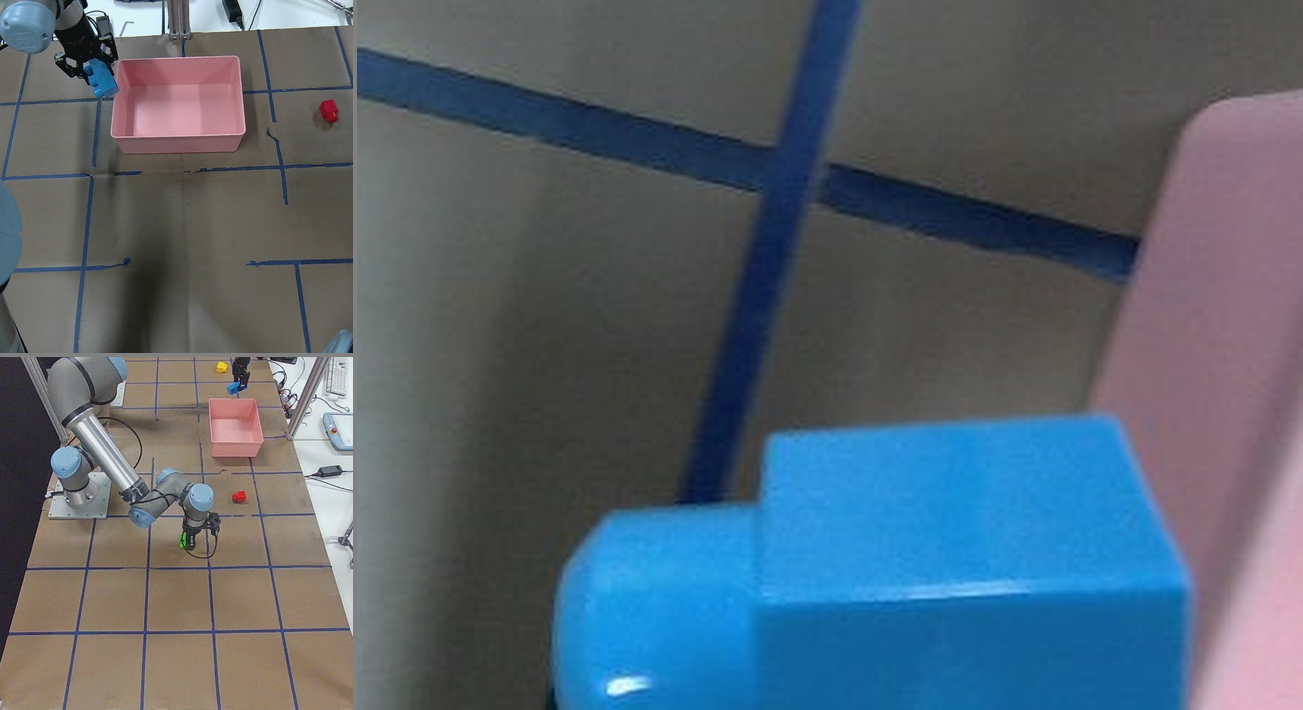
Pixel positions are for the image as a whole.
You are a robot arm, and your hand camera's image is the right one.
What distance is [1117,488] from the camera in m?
0.120

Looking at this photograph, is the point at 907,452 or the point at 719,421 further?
the point at 719,421

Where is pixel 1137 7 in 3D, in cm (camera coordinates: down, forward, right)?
(-7.6, 28.1, 6.7)

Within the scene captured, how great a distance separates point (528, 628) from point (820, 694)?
19.8 centimetres

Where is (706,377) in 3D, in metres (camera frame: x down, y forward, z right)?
(0.005, 0.288, -0.028)

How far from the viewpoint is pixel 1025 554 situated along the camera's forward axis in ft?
0.372

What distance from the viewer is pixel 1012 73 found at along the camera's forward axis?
281mm

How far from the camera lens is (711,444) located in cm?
29.1

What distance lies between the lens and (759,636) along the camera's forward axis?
0.112m

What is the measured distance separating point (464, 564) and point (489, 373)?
0.145ft

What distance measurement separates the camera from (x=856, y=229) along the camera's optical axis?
285 mm

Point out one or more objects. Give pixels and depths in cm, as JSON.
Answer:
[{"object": "blue brick", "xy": [945, 681], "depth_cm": 11.2}]

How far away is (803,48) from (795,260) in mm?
46

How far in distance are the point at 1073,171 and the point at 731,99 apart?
0.078 m

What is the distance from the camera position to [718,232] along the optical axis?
281 mm

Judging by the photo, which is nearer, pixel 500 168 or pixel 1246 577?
pixel 1246 577

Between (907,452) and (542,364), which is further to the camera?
(542,364)

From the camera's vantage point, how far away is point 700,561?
12.7 centimetres
